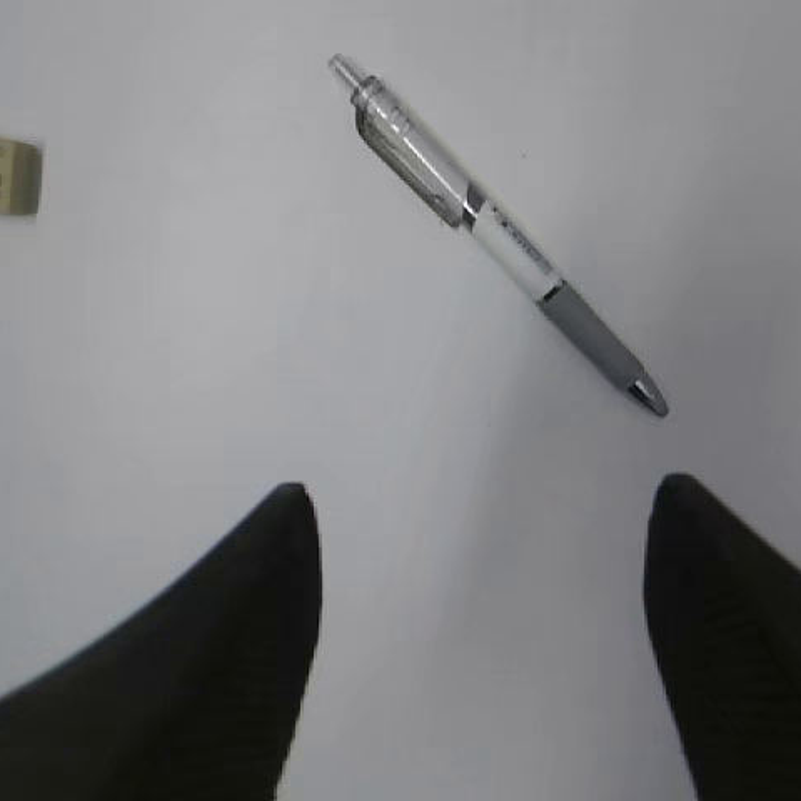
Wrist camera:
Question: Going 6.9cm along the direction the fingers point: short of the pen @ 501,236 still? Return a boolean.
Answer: true

